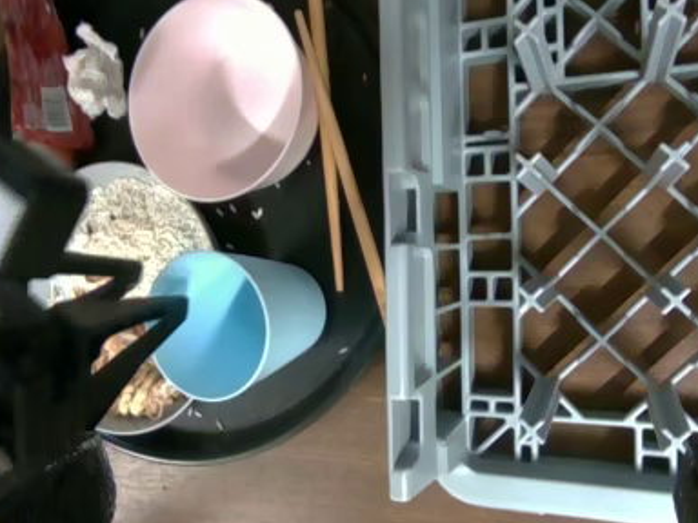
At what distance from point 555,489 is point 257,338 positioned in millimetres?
179

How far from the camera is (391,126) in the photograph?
0.801 feet

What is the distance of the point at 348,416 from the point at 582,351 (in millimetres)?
148

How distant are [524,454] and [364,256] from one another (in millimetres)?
139

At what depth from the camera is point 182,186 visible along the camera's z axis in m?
0.359

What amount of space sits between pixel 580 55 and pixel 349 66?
13.4 cm

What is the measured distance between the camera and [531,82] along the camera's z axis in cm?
28.6

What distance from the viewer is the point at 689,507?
8.8 cm

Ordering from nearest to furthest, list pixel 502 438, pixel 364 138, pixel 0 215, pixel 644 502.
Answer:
pixel 0 215 < pixel 644 502 < pixel 502 438 < pixel 364 138

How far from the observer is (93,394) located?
268mm

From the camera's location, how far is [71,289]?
1.449 feet

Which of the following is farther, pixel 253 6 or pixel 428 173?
pixel 253 6

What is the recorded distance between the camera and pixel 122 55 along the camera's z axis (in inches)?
16.85

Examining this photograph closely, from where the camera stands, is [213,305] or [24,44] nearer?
[213,305]

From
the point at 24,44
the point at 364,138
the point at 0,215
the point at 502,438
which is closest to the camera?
the point at 0,215

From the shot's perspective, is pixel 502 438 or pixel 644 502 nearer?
pixel 644 502

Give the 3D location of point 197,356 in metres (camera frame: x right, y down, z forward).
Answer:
(-0.081, 0.051, 0.323)

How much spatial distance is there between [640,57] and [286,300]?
0.716 ft

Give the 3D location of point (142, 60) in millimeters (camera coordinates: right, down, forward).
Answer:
(-124, -122, 362)

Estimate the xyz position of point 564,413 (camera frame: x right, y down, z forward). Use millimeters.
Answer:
(116, 82, 311)

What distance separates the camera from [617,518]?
284 mm

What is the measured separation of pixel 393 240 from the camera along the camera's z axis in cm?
24.6

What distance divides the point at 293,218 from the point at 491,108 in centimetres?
13.9
